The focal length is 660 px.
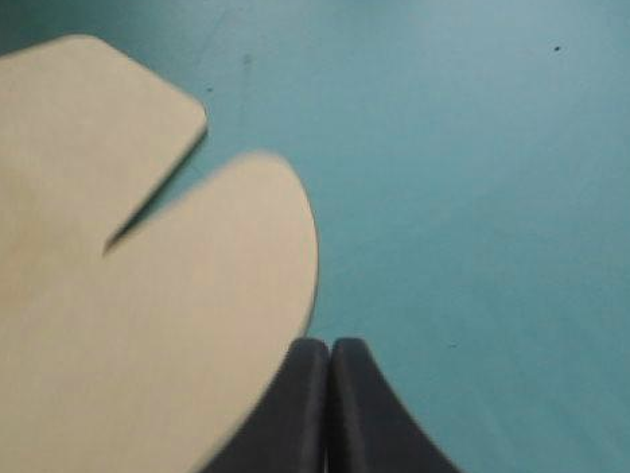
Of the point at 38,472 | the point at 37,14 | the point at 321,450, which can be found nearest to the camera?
the point at 321,450

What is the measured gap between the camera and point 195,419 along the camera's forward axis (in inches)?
10.47

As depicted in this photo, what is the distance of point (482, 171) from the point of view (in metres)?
0.362

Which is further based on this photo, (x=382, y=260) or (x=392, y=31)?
(x=392, y=31)

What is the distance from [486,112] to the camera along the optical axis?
0.395 metres

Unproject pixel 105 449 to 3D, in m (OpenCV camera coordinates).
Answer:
(-0.079, 0.080, 0.258)

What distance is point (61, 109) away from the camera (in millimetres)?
376

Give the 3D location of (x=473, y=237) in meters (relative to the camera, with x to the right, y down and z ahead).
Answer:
(0.079, 0.001, 0.331)

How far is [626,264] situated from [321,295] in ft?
0.490

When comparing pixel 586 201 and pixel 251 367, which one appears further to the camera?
pixel 586 201

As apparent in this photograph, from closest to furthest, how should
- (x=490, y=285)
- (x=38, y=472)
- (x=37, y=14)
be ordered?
1. (x=38, y=472)
2. (x=490, y=285)
3. (x=37, y=14)

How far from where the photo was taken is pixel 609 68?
0.428m

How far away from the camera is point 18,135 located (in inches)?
14.22

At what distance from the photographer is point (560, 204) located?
0.348m

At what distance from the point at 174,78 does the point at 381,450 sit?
358mm

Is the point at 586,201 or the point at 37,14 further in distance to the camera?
the point at 37,14

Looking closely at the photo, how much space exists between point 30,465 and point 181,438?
55 mm

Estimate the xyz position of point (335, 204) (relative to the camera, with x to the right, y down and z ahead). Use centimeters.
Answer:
(1.1, -1.7, 34.2)

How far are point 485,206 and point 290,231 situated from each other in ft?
0.338

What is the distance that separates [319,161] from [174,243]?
0.093 m

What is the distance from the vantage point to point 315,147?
1.212 ft

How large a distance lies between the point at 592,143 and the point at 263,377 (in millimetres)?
235

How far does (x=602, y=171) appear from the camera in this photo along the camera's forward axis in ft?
1.197
